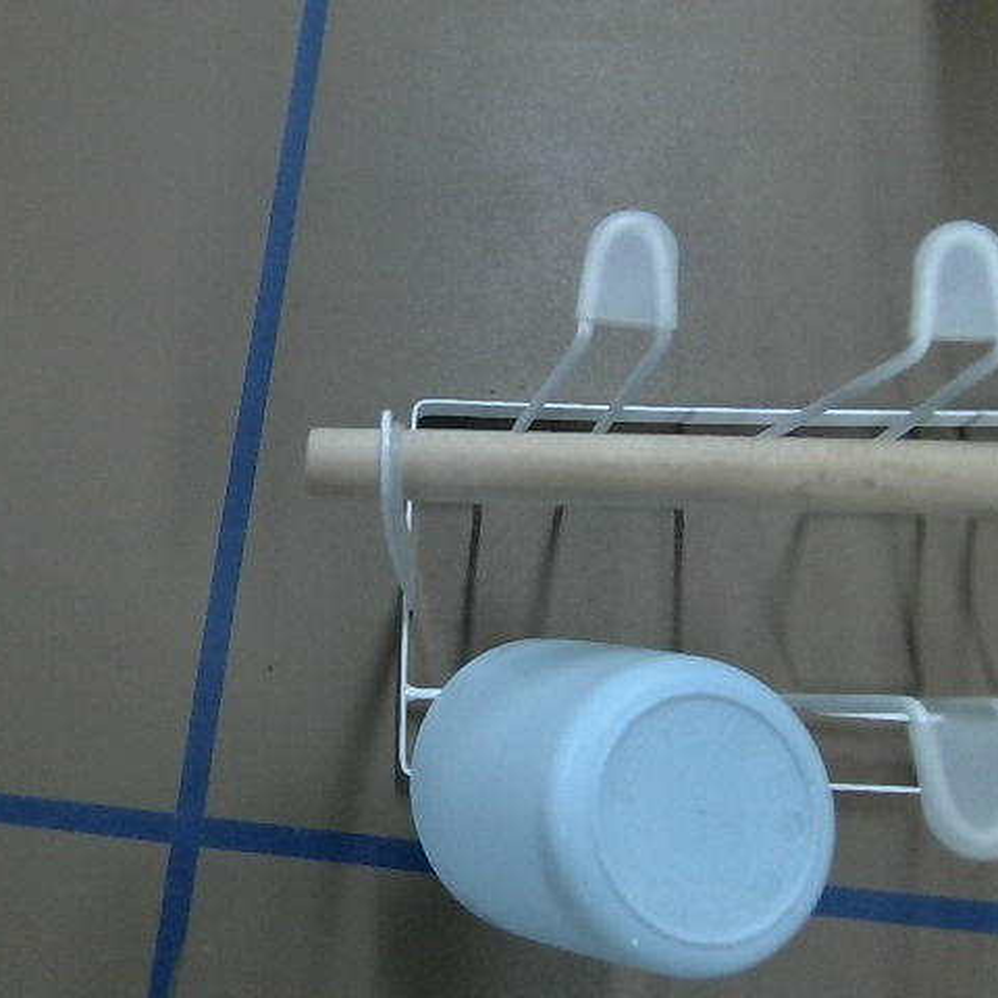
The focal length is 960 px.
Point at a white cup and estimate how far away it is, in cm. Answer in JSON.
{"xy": [622, 805], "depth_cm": 17.5}
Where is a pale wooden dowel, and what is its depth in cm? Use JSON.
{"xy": [452, 466], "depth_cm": 17.5}
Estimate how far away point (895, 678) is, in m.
0.331
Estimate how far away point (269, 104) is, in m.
0.394
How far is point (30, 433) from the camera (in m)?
0.365
